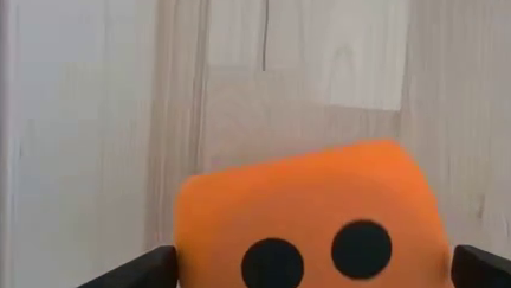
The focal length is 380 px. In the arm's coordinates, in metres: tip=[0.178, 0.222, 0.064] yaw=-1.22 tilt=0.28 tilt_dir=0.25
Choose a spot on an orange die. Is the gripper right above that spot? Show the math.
Orange die: pixel (310, 281)
Spot straight below the gripper: (322, 265)
Error right in the picture ~ -0.003 m
Error up in the picture ~ -0.003 m
Picture right, in the arm's axes = (cos(yaw), sin(yaw)) = (cos(-1.22), sin(-1.22)) = (0.344, -0.939)
Picture up, in the arm's axes = (-sin(yaw), cos(yaw)) = (0.939, 0.344)
Move = error right * picture right + error up * picture up = -0.003 * (0.344, -0.939) + (-0.003) * (0.939, 0.344) = (-0.004, 0.002) m
Goal = tip + move = (0.178, 0.222) + (-0.004, 0.002) = (0.174, 0.224) m
Length of the move = sqrt((-0.004)**2 + 0.002**2) = 0.004 m
Lined up (within 0.02 m)? 0.004 < 0.02, so yes
